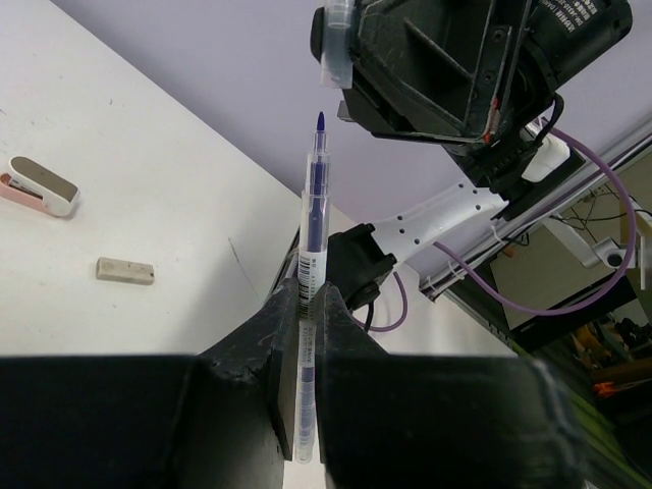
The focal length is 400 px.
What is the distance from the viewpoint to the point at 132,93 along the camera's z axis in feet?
1.996

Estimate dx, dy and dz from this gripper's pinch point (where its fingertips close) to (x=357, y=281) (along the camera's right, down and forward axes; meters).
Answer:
(0.040, 0.020, 0.294)

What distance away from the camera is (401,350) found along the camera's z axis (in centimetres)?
64.5

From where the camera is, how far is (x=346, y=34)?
11.8 centimetres

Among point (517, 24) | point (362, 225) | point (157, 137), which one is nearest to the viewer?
point (517, 24)

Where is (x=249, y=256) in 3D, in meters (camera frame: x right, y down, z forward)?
(-0.106, 0.011, 0.553)

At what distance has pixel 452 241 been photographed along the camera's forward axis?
2.535 feet

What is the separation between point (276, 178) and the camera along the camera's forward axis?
758 mm

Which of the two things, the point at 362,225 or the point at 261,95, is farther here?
the point at 261,95

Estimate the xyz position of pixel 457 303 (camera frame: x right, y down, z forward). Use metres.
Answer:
(0.296, 0.123, 0.897)

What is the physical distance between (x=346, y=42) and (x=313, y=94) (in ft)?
1.902

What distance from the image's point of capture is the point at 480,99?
0.555 ft

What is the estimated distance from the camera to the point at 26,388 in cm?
3.2

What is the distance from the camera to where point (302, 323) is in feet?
0.411

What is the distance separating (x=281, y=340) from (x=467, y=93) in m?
0.135

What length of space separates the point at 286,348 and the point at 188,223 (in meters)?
0.465

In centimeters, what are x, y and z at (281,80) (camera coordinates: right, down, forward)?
(-7.3, -27.7, 66.1)

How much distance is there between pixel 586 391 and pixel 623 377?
1.210 ft

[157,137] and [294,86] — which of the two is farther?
[294,86]

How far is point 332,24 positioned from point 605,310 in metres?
3.411

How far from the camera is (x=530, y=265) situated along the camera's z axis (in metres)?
3.410

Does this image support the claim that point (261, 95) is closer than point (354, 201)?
Yes

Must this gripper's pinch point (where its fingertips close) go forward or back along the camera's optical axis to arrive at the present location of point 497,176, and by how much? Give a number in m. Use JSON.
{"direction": "forward", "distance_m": 0.158}

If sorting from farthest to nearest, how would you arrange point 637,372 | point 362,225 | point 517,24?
1. point 637,372
2. point 362,225
3. point 517,24

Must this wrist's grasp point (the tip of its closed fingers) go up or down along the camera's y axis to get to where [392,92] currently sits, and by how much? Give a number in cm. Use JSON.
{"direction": "up", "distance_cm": 7.1}

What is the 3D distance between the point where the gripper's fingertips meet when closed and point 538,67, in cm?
19.7

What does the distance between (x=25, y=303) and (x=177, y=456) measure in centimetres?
38.9
